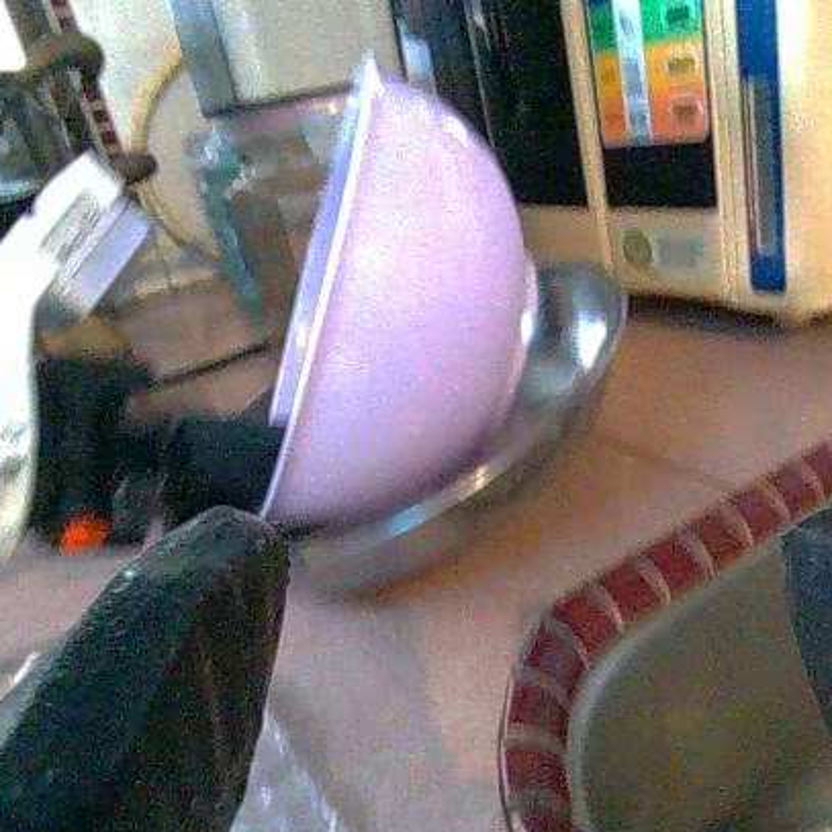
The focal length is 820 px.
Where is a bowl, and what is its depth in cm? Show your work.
Pixel: (413, 307)
Edge pixels: (361, 521), (461, 121)
Apparent size = sqrt((461 - 361)^2 + (521 - 121)^2) = 412 px
Actual size: about 11.4 cm
Depth = focal length * actual size / apparent size = 820 * 11.4 / 412 = 22.7 cm
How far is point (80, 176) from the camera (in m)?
0.232
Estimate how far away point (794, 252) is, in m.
0.347
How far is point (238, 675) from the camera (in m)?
0.082
